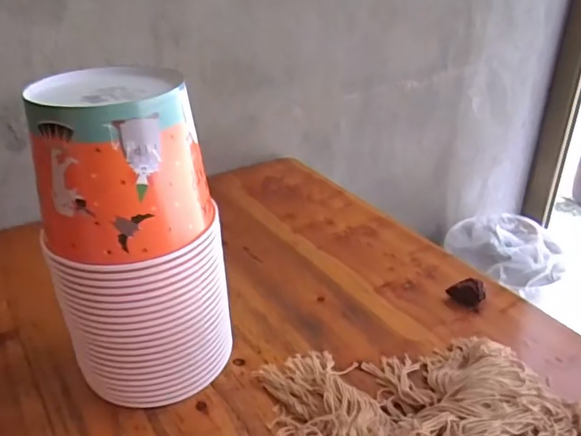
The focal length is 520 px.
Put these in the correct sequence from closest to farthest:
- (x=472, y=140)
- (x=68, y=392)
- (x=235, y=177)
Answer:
(x=68, y=392) < (x=235, y=177) < (x=472, y=140)

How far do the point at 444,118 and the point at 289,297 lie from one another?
0.760 metres

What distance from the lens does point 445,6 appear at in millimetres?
1116

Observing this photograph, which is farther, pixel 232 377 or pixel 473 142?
pixel 473 142

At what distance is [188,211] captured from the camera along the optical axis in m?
0.458

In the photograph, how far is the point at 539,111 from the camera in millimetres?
1467

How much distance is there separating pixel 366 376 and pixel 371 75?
73.3 cm

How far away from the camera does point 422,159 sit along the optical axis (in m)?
1.277

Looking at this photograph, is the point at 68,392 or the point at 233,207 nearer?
the point at 68,392

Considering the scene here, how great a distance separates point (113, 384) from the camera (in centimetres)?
50.8

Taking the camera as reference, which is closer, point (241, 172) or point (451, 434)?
point (451, 434)

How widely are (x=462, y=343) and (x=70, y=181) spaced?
1.400ft

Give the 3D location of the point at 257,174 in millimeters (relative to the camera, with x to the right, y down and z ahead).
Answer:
(-61, -80, 957)

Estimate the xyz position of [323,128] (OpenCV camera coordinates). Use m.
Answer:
(0.067, -0.180, 1.051)

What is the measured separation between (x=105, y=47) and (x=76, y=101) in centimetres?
38.9

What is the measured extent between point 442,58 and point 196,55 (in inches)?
22.84

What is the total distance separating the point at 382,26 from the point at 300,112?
0.820 feet

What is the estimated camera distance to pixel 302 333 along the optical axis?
605 mm

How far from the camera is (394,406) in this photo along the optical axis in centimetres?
50.7

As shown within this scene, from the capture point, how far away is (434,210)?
139.6 centimetres

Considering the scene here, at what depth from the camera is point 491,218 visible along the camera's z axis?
51.24 inches

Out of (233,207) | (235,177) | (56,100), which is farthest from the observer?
(235,177)

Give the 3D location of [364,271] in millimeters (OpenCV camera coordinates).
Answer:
(100, 73, 709)
